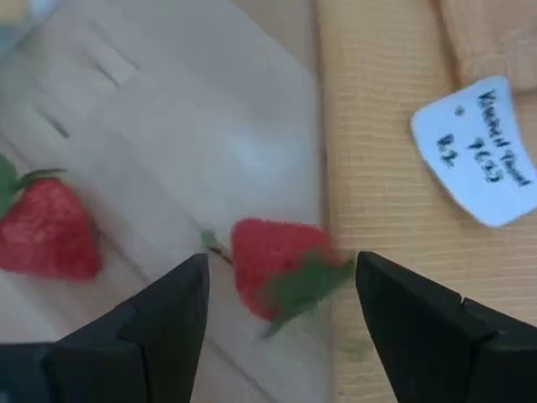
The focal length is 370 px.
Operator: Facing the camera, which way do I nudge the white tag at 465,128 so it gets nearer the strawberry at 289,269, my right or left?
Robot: Right
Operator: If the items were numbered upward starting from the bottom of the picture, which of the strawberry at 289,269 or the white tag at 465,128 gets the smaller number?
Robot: The strawberry
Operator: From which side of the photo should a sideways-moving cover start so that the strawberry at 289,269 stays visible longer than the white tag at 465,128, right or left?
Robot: Right
